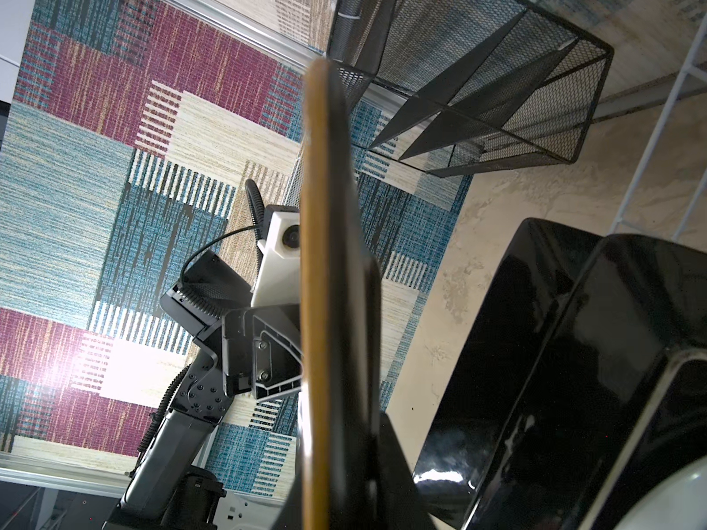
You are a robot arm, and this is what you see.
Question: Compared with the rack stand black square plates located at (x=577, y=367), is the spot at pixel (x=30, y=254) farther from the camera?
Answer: Yep.

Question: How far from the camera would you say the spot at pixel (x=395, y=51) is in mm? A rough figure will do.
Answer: 528 mm.

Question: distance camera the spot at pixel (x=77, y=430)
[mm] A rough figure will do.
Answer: 704 mm.

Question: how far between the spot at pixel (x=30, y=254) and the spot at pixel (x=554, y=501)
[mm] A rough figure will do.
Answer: 917 mm.

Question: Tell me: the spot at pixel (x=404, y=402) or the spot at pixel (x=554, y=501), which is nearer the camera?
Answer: The spot at pixel (x=554, y=501).

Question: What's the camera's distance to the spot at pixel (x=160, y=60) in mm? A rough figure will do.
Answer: 606 mm.

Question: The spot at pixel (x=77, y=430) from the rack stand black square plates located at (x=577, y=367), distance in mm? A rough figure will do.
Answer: 995 mm.

